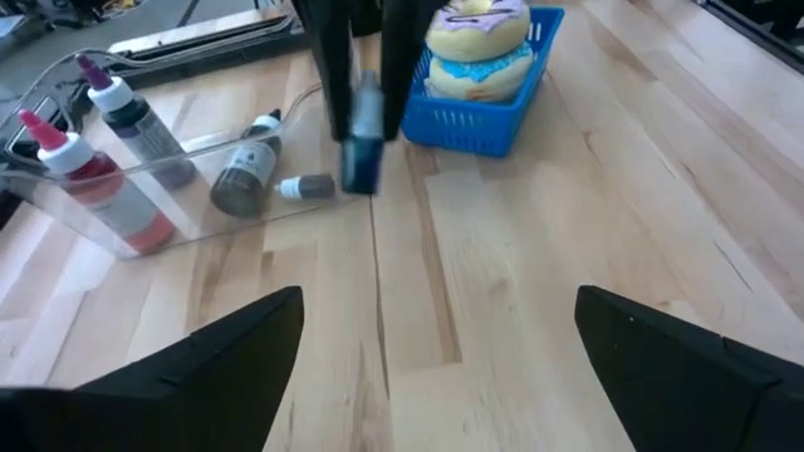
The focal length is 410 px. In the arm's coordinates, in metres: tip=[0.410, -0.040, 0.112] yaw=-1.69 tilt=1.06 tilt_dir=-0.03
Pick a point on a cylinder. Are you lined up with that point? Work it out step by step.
Cylinder: pixel (362, 170)
Going straight down, the gripper lands at: (469, 430)
Offset right in the image ~ -0.028 m
Offset up in the image ~ 0.063 m
Image right, in the arm's axes = (cos(yaw), sin(yaw)) = (cos(-1.69), sin(-1.69)) = (-0.119, -0.993)
Image up, in the arm's axes = (-sin(yaw), cos(yaw)) = (0.993, -0.119)
Move = offset right * image right + offset up * image up = -0.028 * (-0.119, -0.993) + 0.063 * (0.993, -0.119) = (0.066, 0.020) m
Target = tip + move = (0.410, -0.040) + (0.066, 0.020) = (0.476, -0.020) m
Distance to move = sqrt(0.066**2 + 0.020**2) = 0.069 m
Lined up (within 0.02 m)? 0.069 >= 0.02, so no
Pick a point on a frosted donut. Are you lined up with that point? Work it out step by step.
Frosted donut: pixel (475, 37)
Going straight down, the gripper lands at: (469, 430)
Offset right in the image ~ 0.034 m
Offset up in the image ~ 0.236 m
Image right, in the arm's axes = (cos(yaw), sin(yaw)) = (cos(-1.69), sin(-1.69)) = (-0.119, -0.993)
Image up, in the arm's axes = (-sin(yaw), cos(yaw)) = (0.993, -0.119)
Move = offset right * image right + offset up * image up = 0.034 * (-0.119, -0.993) + 0.236 * (0.993, -0.119) = (0.230, -0.062) m
Target = tip + move = (0.410, -0.040) + (0.230, -0.062) = (0.640, -0.102) m
Distance to move = sqrt(0.230**2 + (-0.062)**2) = 0.238 m
Lined up (within 0.02 m)? 0.238 >= 0.02, so no
